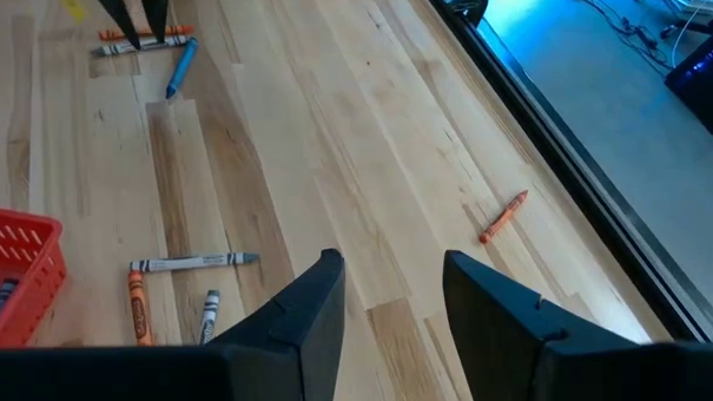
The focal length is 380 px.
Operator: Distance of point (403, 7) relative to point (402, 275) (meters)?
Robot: 0.415 meters.
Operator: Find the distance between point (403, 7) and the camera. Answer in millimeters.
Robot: 555 millimeters.
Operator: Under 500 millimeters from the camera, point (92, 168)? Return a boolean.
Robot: True
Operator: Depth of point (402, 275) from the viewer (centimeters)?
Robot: 32.8 centimeters.
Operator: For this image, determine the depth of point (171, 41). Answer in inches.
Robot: 16.3 inches.
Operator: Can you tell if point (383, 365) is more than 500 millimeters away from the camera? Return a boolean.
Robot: False
